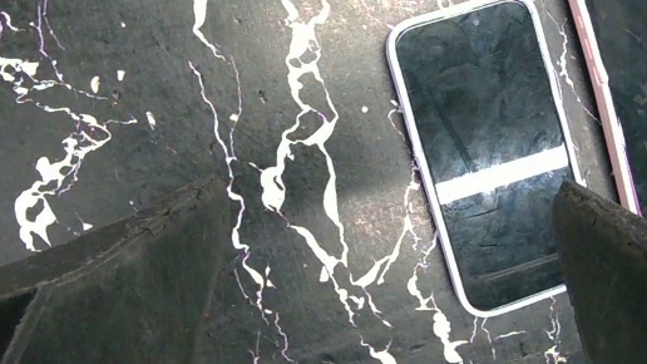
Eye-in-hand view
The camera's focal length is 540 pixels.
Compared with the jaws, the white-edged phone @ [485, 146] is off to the right.
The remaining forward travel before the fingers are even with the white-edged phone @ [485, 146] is 3.1 inches.
